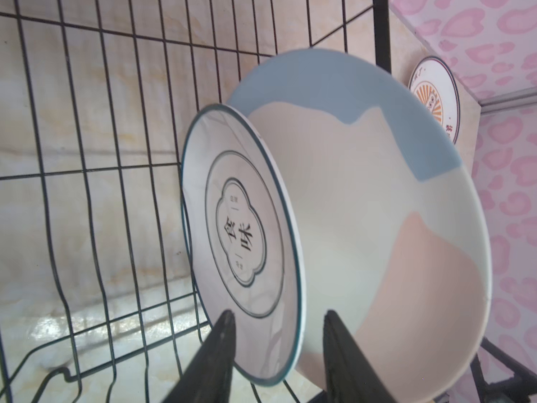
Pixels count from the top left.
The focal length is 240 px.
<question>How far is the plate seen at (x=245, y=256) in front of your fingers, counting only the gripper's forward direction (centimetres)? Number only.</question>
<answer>8.0</answer>
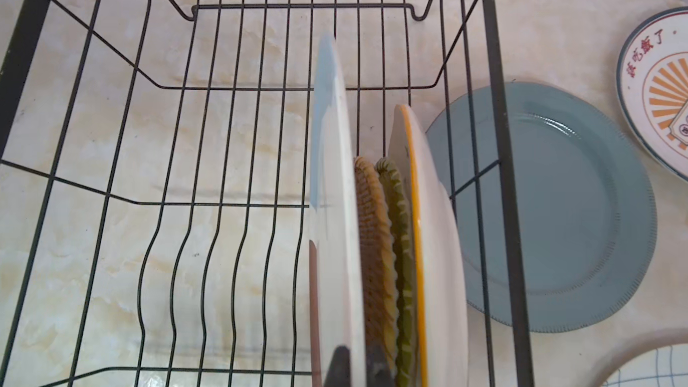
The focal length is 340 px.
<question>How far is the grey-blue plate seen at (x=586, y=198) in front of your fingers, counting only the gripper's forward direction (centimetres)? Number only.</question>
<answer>21.7</answer>
